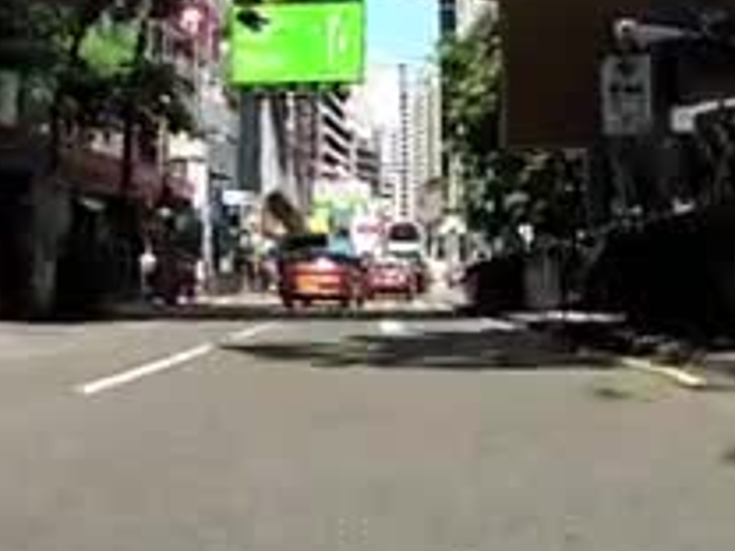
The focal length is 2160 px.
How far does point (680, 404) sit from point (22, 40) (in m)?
26.8

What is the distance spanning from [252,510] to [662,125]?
80.9 feet

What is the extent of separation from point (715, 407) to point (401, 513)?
5357 millimetres

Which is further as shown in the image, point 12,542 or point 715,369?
point 715,369

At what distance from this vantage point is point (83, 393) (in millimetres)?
13591

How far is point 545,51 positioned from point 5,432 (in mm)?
28630

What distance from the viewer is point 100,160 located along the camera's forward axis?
58.5 metres

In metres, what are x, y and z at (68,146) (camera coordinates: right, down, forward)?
(-7.12, -3.09, 52.01)

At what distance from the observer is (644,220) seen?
27620 millimetres

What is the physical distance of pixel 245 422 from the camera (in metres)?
11.3

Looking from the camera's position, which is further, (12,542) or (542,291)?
(542,291)

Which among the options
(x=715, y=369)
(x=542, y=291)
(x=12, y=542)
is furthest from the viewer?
(x=542, y=291)

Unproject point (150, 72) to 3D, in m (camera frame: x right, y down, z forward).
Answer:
(-4.50, -4.22, 44.98)

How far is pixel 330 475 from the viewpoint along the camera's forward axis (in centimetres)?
874

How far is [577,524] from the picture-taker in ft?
23.9

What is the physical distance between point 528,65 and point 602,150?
347cm

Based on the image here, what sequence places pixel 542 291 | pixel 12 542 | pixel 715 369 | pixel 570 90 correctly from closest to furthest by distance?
pixel 12 542 < pixel 715 369 < pixel 570 90 < pixel 542 291

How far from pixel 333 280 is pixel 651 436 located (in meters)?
45.8

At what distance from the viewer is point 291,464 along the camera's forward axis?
30.0 feet

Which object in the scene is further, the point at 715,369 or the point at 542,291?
the point at 542,291

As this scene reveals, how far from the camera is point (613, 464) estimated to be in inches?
362

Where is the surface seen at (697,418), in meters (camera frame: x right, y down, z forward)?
(1.79, 0.78, 11.71)

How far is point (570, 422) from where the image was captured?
11416 mm
